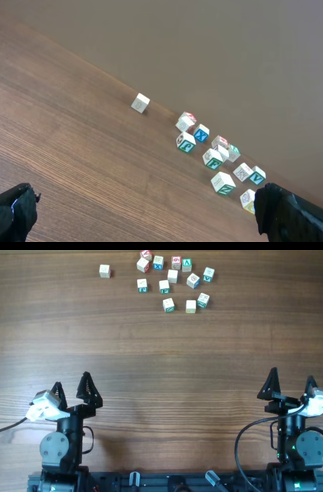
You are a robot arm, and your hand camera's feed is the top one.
Q1. Quick sanity check: is the lone cube at [140, 102] closer than 730 mm to the end effector tips? Return a boolean.
A1. True

